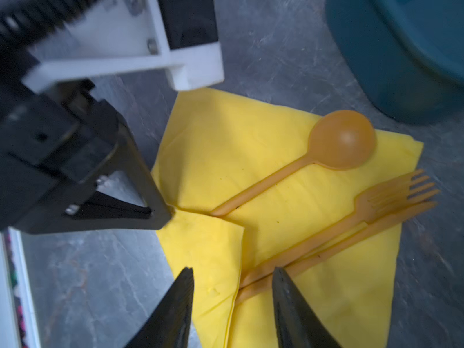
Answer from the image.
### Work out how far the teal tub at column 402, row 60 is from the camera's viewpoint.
112 mm

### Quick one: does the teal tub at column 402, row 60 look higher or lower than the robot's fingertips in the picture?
higher

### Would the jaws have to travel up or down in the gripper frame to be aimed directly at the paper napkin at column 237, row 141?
up

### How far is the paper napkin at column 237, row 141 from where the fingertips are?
102 mm

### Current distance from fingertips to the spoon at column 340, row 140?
116 mm

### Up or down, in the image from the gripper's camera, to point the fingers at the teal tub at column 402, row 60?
up

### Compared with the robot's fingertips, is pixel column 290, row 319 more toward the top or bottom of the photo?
bottom

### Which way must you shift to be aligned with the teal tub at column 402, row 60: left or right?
right

